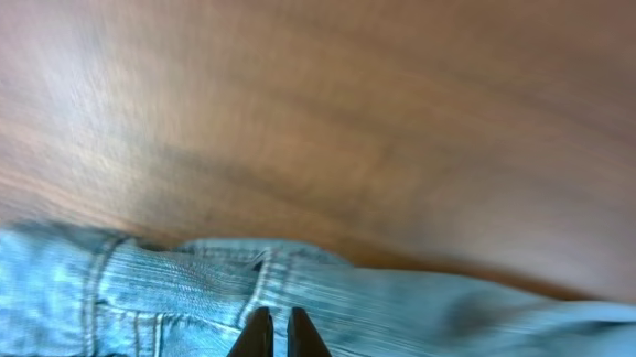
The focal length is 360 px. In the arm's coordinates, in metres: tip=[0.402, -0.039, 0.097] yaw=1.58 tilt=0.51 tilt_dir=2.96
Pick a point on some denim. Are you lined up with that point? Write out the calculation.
Denim: pixel (108, 315)
Going straight down, the gripper lands at: (262, 267)
Error right in the image ≈ -0.081 m
Error up in the image ≈ -0.025 m
Image right, in the arm's axes = (cos(yaw), sin(yaw)) = (cos(1.58), sin(1.58)) = (-0.009, 1.000)
Image up, in the arm's axes = (-sin(yaw), cos(yaw)) = (-1.000, -0.009)
Move = error right × image right + error up × image up = -0.081 × (-0.009, 1.000) + (-0.025) × (-1.000, -0.009) = (0.026, -0.081) m
Target = tip + move = (0.402, -0.039) + (0.026, -0.081) = (0.428, -0.120) m
Distance to move = √(0.026² + (-0.081)²) = 0.085 m
Lined up (within 0.02 m)? 0.085 ≥ 0.02, so no
